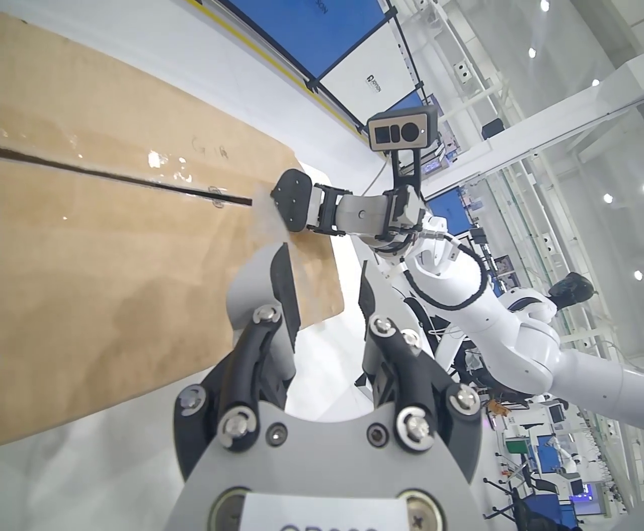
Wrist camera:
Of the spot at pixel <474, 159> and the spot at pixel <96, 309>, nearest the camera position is the spot at pixel <96, 309>.
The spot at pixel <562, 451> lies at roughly 133 inches from the camera.
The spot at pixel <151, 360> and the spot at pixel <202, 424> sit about 4 inches from each other.
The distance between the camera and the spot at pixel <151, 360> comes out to 5 inches.
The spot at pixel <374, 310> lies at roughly 4 inches from the camera.
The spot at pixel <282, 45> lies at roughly 87 inches from the camera.
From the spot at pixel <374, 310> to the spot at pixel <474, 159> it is 244 inches.
